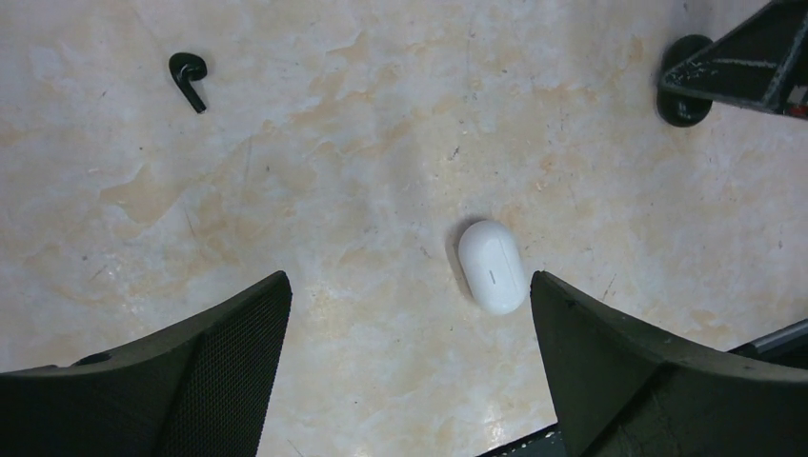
<question>If you measured the white charging case at pixel 489,249 with a tape, what would you get along its longest side (cm)?</question>
<answer>6.4 cm</answer>
<question>Planning a pinch grasp on the white charging case at pixel 489,249: how wide is it (cm)?</question>
<answer>3.9 cm</answer>
<question>What's the 3D distance the black earbud at pixel 186,64 to the white charging case at pixel 489,249 (cm)?</question>
<answer>20.6 cm</answer>
<question>Give me the depth of the white charging case at pixel 489,249. In cm, please.</question>
<answer>27.0 cm</answer>
